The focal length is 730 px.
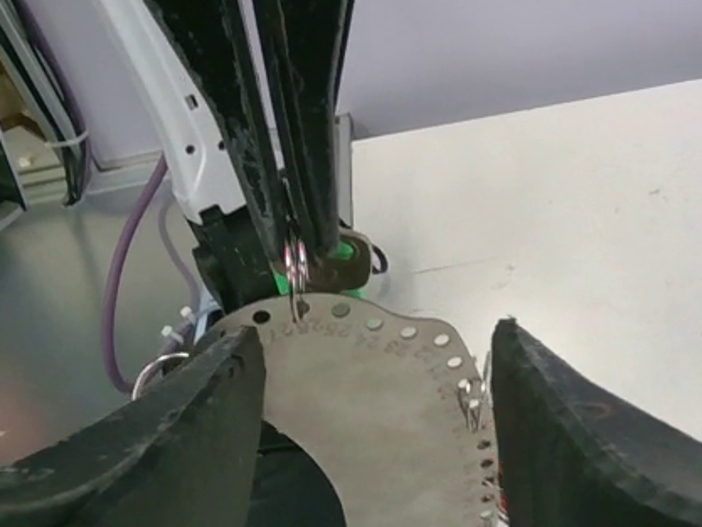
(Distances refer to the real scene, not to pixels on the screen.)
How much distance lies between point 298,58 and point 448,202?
20.11 inches

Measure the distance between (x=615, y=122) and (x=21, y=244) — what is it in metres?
0.587

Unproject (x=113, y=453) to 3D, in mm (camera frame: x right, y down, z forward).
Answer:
(-27, 21, 83)

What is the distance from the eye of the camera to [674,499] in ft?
0.206

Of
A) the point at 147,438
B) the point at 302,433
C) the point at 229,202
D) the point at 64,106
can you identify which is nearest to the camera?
the point at 147,438

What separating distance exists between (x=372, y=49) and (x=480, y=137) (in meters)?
0.142

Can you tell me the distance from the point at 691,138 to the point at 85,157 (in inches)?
23.75

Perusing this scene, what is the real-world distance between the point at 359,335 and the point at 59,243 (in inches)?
24.30

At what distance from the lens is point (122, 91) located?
2.463 ft

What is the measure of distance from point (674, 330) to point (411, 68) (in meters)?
0.389

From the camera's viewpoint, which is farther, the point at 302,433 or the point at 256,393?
the point at 302,433

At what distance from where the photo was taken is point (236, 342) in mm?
130

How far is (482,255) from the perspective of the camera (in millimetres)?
573

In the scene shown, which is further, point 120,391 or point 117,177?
point 117,177

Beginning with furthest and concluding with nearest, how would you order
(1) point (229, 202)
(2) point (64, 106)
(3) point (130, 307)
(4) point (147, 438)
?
(2) point (64, 106) → (3) point (130, 307) → (1) point (229, 202) → (4) point (147, 438)

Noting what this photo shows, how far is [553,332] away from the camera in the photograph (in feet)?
1.642

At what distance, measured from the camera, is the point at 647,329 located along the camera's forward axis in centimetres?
48.4

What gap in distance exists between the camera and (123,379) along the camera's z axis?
1.849 feet

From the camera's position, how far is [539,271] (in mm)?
547

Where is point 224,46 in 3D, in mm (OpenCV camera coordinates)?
(-22, -38, 126)

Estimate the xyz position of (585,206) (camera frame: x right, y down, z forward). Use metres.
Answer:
(0.193, -0.047, 0.588)

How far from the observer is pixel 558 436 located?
0.286 feet

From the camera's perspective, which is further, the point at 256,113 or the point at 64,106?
the point at 64,106
